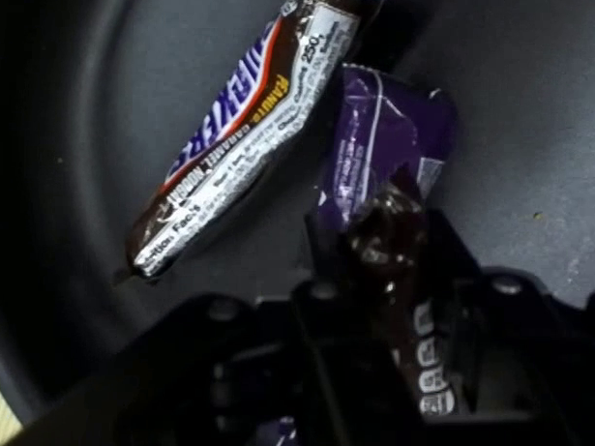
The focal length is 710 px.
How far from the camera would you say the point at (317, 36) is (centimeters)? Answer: 21
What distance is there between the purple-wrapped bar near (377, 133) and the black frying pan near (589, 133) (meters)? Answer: 0.07
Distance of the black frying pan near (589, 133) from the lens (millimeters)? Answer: 233
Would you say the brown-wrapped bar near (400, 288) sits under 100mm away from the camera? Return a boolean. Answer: False
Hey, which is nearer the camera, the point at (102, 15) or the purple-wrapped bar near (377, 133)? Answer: purple-wrapped bar near (377, 133)
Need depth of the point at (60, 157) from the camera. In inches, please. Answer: 11
